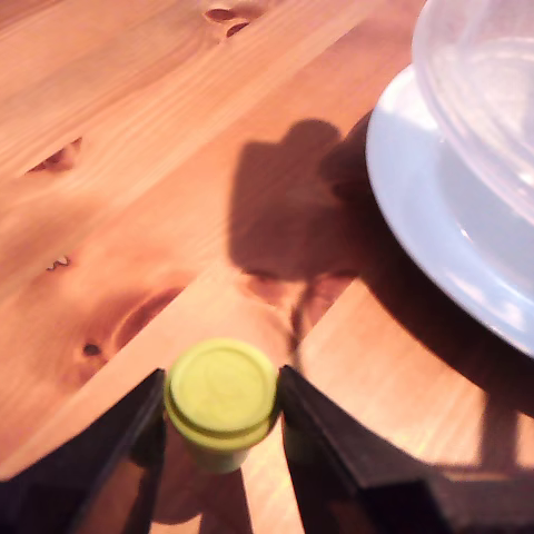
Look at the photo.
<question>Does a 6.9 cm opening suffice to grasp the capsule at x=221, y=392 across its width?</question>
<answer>Yes</answer>
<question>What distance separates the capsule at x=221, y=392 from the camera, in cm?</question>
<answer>12.2</answer>
